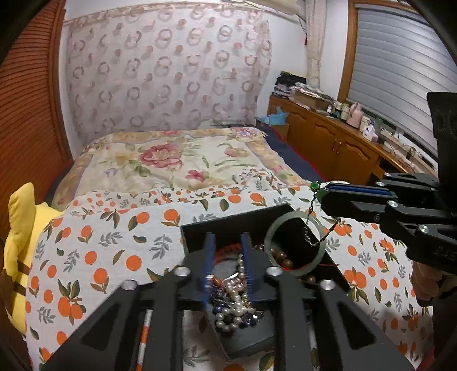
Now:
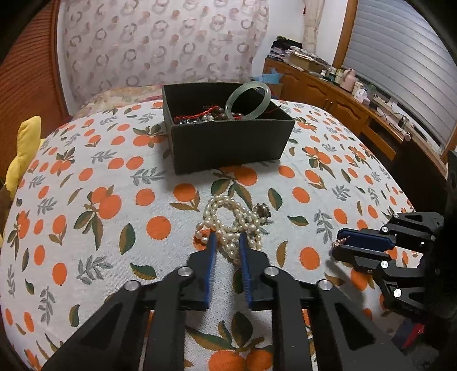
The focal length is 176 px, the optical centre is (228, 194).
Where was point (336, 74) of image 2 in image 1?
[341, 109]
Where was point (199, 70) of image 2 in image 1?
[204, 111]
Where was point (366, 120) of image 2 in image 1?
[376, 160]
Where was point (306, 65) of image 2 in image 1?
[312, 103]
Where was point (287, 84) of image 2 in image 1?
[293, 124]
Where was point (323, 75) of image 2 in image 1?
[329, 112]
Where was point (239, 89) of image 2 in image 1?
[281, 218]
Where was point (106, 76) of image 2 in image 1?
[109, 113]
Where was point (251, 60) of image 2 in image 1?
[256, 99]
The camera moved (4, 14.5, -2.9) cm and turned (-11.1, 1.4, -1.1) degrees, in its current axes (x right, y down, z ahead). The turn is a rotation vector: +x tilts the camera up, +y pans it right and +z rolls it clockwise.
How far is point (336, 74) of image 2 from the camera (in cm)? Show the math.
Match in image 1: (341, 109)
Lens distortion: too large to triangulate
Depth by eye ~ 124.8 cm
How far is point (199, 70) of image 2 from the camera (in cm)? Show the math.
Match in image 1: (204, 111)
Lens distortion: too large to triangulate
Depth by eye ~ 164.3 cm
